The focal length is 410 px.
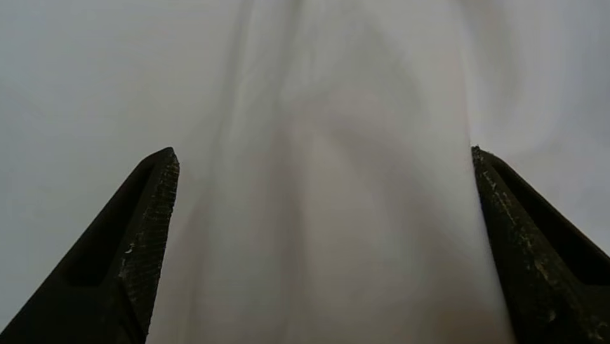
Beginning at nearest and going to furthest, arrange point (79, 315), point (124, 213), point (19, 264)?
point (79, 315) < point (124, 213) < point (19, 264)

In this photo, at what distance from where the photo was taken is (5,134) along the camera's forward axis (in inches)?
5.91

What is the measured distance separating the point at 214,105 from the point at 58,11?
0.249ft

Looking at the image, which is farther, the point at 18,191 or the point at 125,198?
the point at 18,191

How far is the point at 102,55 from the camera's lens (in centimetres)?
16.6

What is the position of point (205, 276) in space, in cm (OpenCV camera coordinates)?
(-3.2, 3.4, 13.2)

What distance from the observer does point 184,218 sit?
0.142m

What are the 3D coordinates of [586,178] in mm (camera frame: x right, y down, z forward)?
(102, 2, 151)

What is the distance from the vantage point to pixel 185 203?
0.144 metres

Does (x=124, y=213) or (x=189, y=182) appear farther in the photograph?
(x=189, y=182)

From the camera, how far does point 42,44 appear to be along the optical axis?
0.160 m

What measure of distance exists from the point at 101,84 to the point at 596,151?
0.189m

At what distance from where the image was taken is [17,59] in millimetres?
156

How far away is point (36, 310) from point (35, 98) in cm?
11.2

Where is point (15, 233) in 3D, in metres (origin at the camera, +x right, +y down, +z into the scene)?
(-0.106, 0.023, 0.147)

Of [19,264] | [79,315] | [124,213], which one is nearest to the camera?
[79,315]

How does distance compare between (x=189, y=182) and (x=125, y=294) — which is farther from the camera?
(x=189, y=182)

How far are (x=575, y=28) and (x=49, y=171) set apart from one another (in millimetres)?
204

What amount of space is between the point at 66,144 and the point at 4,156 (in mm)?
22

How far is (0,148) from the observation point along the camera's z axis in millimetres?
149

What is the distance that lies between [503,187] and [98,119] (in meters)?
0.145

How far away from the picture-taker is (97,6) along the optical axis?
0.559 feet

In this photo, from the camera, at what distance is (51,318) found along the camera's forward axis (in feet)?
0.236
